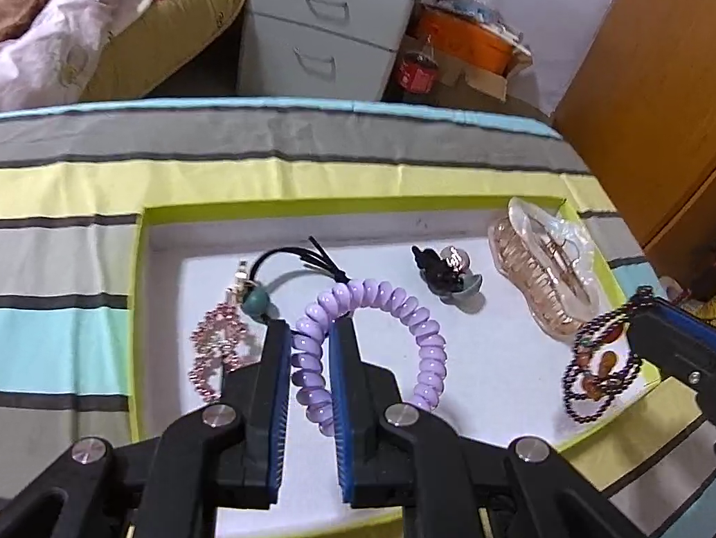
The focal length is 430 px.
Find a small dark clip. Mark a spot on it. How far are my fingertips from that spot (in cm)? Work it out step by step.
Where the fingertips would meet: pixel (306, 332), depth ≈ 13.1 cm
Small dark clip: pixel (442, 271), depth ≈ 22.0 cm
Forward = object depth − fingertip depth = 22.0 − 13.1 = 8.9 cm
Right of the fingertips ≈ 7.2 cm
Down from the fingertips ≈ -0.8 cm
Total distance = √(forward² + right² + down²) = √(8.9² + 7.2² + (-0.8)²) = 11.5 cm
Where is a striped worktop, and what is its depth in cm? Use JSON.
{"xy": [1, 335], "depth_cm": 16.4}
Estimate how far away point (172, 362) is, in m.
0.176
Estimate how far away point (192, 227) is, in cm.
20.6
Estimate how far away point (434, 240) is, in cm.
25.3
